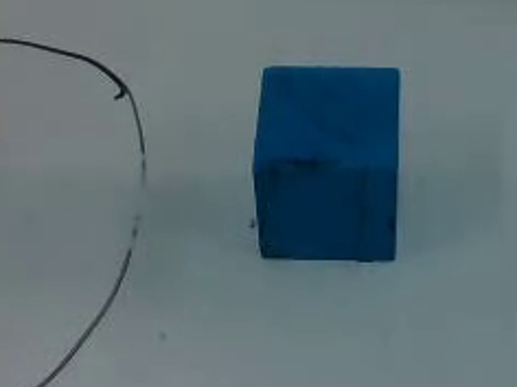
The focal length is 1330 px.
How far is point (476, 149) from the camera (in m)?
0.51
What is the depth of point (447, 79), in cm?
54.0
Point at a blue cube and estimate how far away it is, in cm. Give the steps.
Position in the image: (329, 162)
Opposite edges: (324, 258), (328, 68)
Size in the image = sqrt((328 - 324)^2 + (258 - 68)^2) = 190 px
Real size: about 6.7 cm
Depth = focal length * real size / size in the image = 1330 * 6.7 / 190 = 46.9 cm
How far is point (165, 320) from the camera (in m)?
0.46
